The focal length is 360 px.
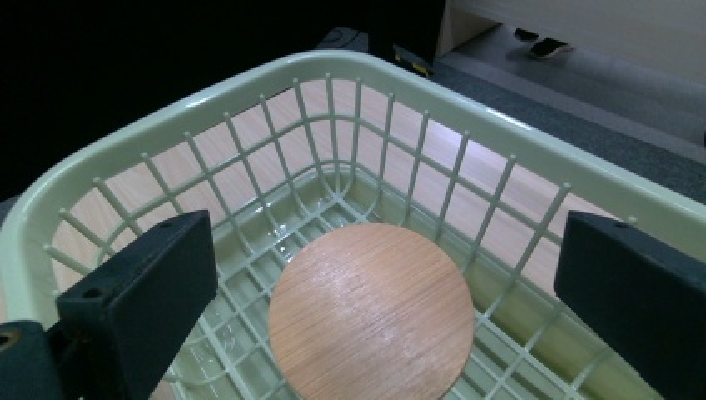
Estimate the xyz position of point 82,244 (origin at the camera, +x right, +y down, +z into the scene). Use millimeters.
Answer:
(-266, 44, 354)

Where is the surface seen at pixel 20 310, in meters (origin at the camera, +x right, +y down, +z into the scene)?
(-0.126, 0.042, 0.136)

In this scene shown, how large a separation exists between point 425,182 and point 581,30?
1325mm

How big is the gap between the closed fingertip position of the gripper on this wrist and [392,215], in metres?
0.189

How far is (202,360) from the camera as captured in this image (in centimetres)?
24.1

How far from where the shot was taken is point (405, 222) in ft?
0.960

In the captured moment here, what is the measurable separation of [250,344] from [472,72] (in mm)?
1747

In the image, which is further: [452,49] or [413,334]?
[452,49]

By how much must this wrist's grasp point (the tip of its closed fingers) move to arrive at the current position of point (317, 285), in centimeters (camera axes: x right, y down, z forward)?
(-2.1, 2.3, 1.3)

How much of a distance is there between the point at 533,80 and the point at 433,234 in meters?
1.667

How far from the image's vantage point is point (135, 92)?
1.209m

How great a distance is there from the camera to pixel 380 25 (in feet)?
4.866

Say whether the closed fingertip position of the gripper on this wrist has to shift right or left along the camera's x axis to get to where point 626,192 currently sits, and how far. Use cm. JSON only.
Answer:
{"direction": "right", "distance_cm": 11.3}

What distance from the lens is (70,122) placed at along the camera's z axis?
1.136m

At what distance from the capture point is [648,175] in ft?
4.001

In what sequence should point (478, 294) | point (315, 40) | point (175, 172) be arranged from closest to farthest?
1. point (478, 294)
2. point (175, 172)
3. point (315, 40)

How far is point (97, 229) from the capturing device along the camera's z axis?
1.199 ft

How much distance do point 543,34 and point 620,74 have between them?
521mm

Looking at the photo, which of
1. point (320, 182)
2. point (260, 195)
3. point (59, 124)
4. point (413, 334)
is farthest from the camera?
point (59, 124)

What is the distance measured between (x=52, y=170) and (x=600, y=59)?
2136 millimetres

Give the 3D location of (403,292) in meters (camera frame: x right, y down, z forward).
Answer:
(0.017, 0.031, 0.121)

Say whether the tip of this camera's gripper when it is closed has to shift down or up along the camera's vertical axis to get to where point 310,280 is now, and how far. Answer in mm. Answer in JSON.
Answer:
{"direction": "down", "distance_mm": 22}

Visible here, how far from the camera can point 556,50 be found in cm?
174.1

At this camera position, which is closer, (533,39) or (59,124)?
(59,124)

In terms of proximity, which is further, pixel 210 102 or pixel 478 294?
pixel 478 294

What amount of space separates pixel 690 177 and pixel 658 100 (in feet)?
1.477

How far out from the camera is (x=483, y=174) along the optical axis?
0.373m
